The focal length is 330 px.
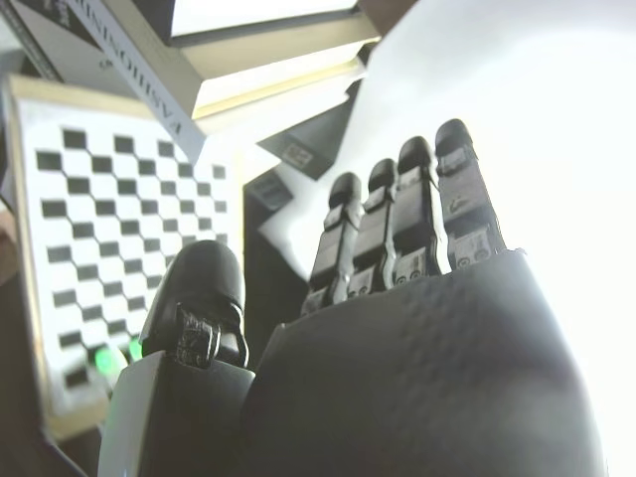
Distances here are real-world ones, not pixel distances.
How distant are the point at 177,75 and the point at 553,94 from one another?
0.331 m

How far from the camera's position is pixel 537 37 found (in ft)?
0.975

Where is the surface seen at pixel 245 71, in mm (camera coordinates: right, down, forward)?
(-50, -97, 174)

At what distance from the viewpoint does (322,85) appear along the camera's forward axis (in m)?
0.250

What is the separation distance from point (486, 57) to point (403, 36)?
0.315 ft

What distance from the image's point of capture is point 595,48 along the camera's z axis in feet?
0.910

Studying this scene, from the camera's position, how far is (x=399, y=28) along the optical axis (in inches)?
14.34

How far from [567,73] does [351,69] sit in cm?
20.4

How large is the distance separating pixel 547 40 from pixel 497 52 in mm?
43

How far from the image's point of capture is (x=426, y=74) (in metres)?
0.372

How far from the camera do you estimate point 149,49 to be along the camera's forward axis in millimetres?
169

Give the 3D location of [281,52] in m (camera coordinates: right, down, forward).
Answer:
(-0.034, -0.118, 0.191)

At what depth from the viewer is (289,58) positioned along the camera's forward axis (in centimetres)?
19.4

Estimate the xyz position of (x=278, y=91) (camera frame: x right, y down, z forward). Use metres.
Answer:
(-0.041, -0.109, 0.220)

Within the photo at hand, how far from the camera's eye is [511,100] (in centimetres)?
33.8

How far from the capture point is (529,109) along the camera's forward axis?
333 mm
